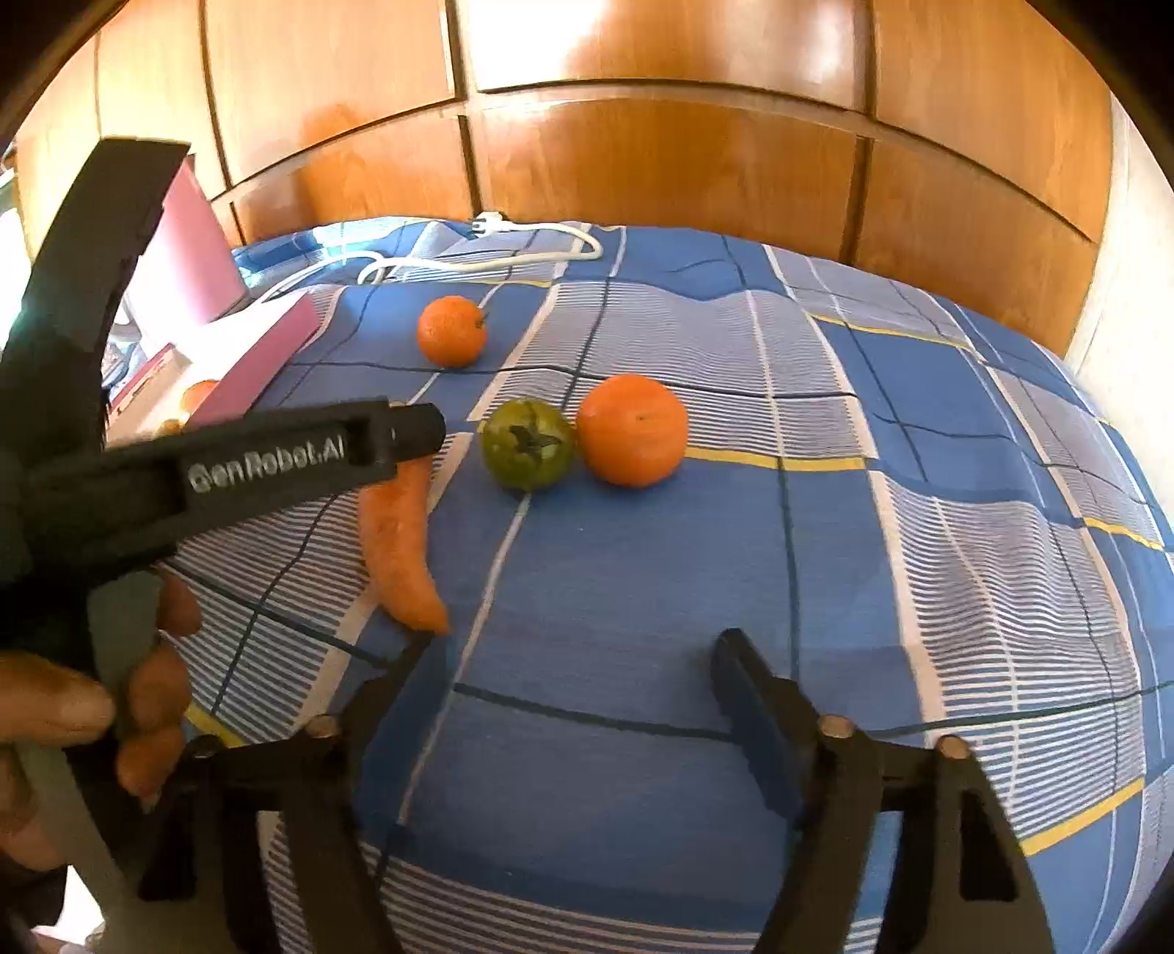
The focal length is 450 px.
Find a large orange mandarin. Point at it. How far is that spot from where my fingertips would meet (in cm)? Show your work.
Where the fingertips would meet: at (580, 636), depth ≈ 12.9 cm
Large orange mandarin: at (633, 425), depth ≈ 14.4 cm
Ahead = object depth − fingertip depth = 14.4 − 12.9 = 1.5 cm
Right of the fingertips ≈ 1.7 cm
Down from the fingertips ≈ -6.4 cm
Straight-line distance = √(ahead² + right² + down²) = √(1.5² + 1.7² + (-6.4)²) = 6.8 cm
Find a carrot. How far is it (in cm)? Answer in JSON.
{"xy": [393, 508], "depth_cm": 13.4}
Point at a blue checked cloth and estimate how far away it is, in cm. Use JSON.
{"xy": [899, 494], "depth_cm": 14.8}
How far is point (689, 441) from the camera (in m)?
0.177
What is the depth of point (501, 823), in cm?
8.8
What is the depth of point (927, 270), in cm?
31.8
